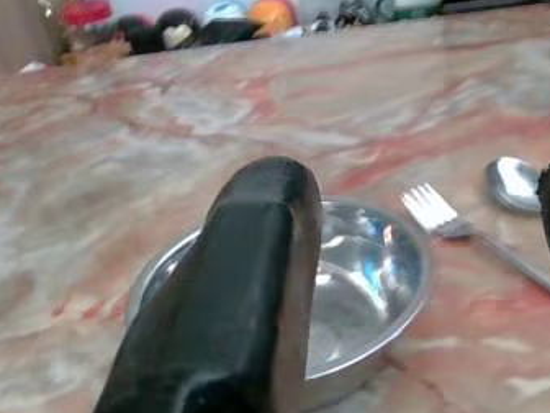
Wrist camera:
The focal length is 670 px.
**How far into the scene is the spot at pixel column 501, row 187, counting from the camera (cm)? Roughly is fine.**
41 centimeters

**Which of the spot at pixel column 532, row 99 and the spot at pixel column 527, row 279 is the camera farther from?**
The spot at pixel column 532, row 99

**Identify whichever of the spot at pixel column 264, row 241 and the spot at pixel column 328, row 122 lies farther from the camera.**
The spot at pixel column 328, row 122

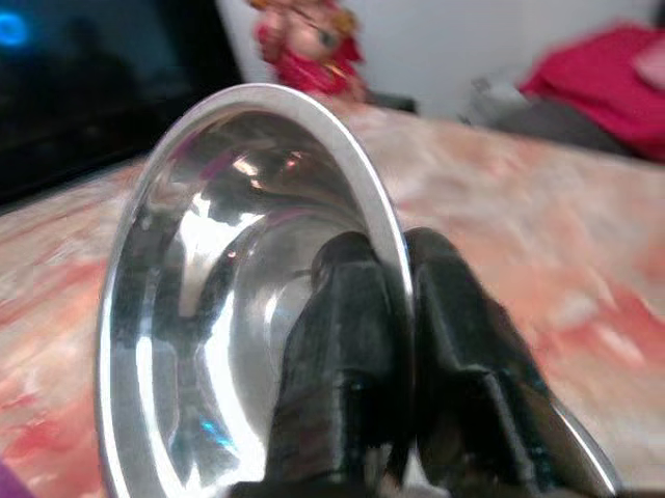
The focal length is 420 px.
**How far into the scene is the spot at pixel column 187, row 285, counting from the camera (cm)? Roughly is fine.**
17 centimeters

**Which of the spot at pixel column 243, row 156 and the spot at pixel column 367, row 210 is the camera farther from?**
The spot at pixel column 243, row 156

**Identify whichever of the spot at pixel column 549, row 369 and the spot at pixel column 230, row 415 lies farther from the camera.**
The spot at pixel column 549, row 369

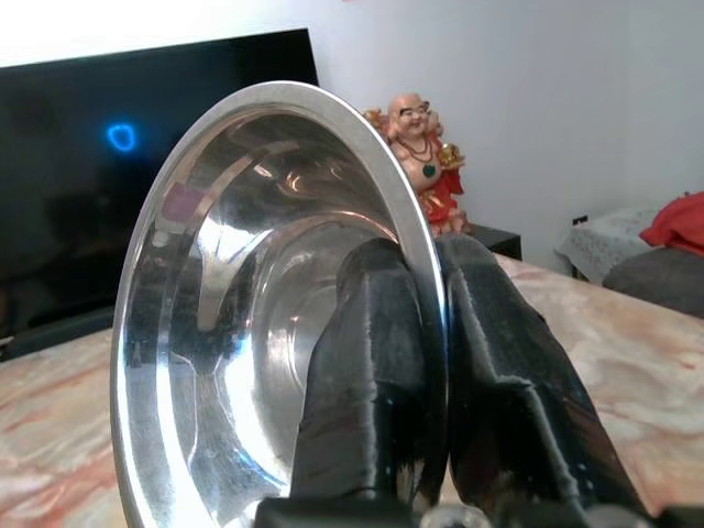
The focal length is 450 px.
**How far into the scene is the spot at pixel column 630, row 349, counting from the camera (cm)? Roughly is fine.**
42 centimeters

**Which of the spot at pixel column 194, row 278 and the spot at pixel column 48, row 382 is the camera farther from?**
The spot at pixel column 48, row 382

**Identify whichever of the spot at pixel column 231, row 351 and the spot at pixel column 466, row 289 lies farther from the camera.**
The spot at pixel column 231, row 351

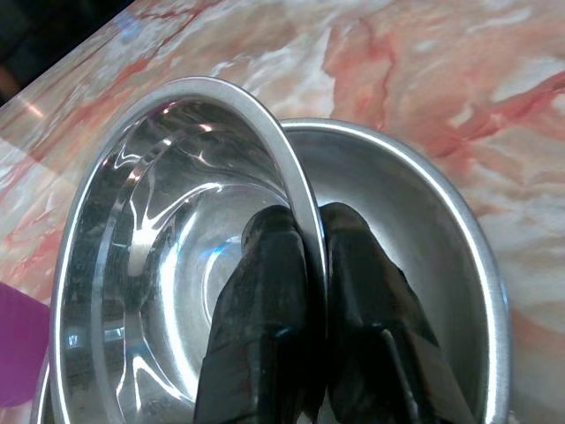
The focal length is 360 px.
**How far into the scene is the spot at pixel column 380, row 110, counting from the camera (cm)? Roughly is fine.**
21 centimeters

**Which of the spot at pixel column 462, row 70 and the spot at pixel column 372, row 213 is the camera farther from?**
The spot at pixel column 462, row 70

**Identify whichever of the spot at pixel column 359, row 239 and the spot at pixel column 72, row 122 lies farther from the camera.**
The spot at pixel column 72, row 122

